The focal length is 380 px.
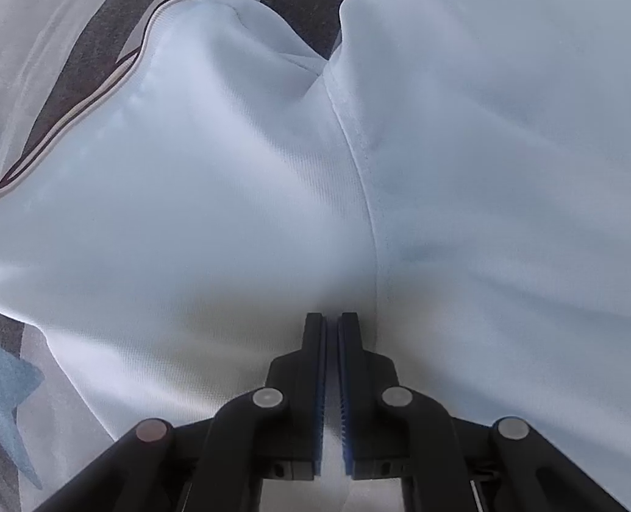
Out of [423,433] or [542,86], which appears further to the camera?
[542,86]

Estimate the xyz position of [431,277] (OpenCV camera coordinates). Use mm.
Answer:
(43, 9, 135)

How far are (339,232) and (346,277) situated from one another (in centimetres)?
1.6

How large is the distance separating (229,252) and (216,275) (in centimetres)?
1.0

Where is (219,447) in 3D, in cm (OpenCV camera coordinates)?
(-1.9, 3.8, 6.7)

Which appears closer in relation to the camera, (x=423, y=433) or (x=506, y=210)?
(x=423, y=433)

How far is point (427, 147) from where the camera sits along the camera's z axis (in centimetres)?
14.3

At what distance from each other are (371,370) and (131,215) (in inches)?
4.58

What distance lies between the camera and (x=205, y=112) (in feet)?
0.482

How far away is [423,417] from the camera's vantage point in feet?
0.241

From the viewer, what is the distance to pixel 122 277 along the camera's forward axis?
0.138 m

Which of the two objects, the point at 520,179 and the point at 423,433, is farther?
the point at 520,179

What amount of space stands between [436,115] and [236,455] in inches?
5.67

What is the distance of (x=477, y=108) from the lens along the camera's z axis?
146 millimetres

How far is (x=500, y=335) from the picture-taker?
12.9cm

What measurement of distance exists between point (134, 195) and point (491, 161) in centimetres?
15.4

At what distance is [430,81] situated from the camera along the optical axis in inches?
5.90

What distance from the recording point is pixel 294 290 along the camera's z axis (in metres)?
0.134

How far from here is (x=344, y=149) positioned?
13.8 centimetres

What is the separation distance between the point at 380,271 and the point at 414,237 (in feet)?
0.059

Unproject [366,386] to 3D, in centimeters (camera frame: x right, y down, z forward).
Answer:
(1.2, 3.3, 8.9)
